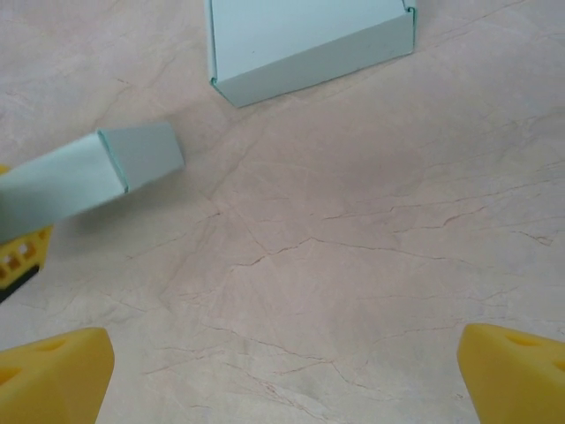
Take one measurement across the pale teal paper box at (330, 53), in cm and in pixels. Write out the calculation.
Physical size ≈ 15.3 cm
Edge pixels: (208, 53), (408, 53)
Size in the image = 408 − 208 = 200 px
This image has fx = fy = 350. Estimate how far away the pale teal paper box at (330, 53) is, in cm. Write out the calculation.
Depth = focal length × physical size / size in the image = 350 × 15.3 / 200 = 26.8 cm
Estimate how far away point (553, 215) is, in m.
0.206
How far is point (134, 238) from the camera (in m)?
0.317
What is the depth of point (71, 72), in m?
0.401
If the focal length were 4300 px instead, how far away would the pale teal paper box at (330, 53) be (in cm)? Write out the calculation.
Depth = focal length × physical size / size in the image = 4300 × 15.3 / 200 = 328.9 cm
